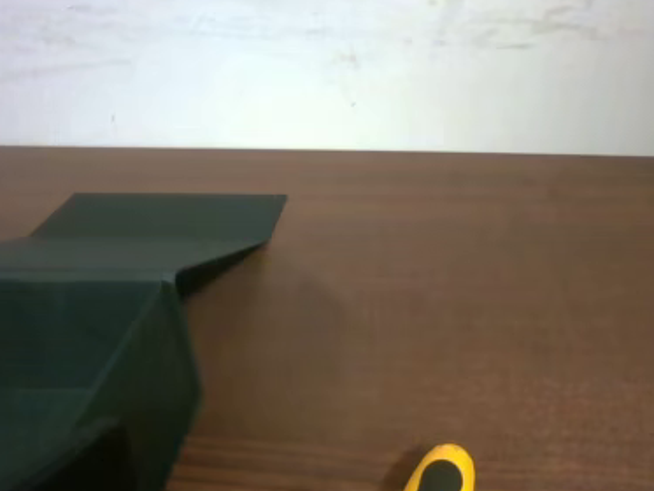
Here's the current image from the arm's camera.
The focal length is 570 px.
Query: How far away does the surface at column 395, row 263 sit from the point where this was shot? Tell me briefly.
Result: The surface at column 395, row 263 sits 43.8 cm from the camera.
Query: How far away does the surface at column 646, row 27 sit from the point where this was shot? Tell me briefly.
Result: The surface at column 646, row 27 sits 51.7 cm from the camera.
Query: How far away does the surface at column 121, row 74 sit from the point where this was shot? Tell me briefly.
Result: The surface at column 121, row 74 sits 63.3 cm from the camera.
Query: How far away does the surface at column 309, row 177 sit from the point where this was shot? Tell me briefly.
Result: The surface at column 309, row 177 sits 57.9 cm from the camera.
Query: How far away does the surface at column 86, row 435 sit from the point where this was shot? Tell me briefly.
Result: The surface at column 86, row 435 sits 9.0 cm from the camera.
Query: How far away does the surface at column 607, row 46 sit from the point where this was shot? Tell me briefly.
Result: The surface at column 607, row 46 sits 53.3 cm from the camera.
